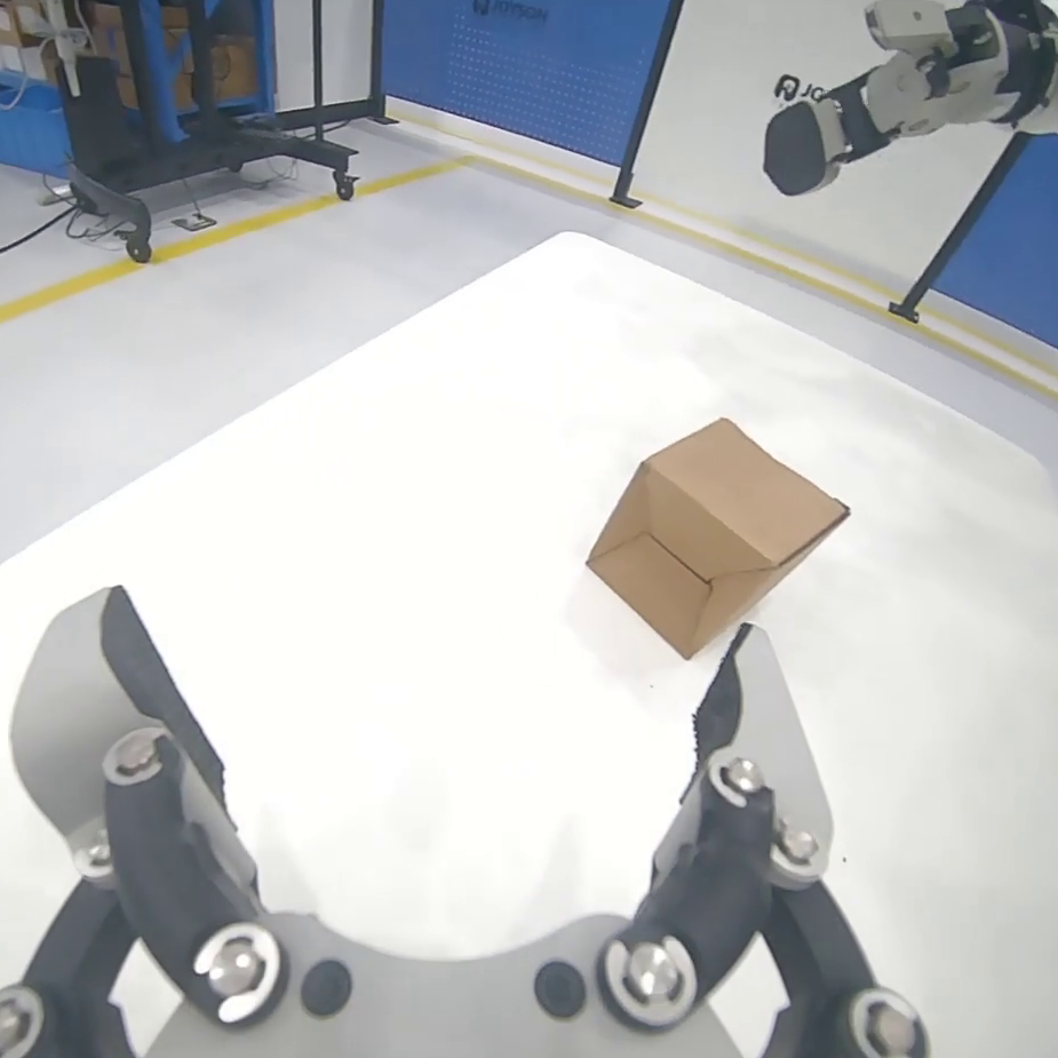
The cardboard at pixel (709, 524) measures 10.5cm across.
The camera is separated from the cardboard at pixel (709, 524) by 25.6cm.
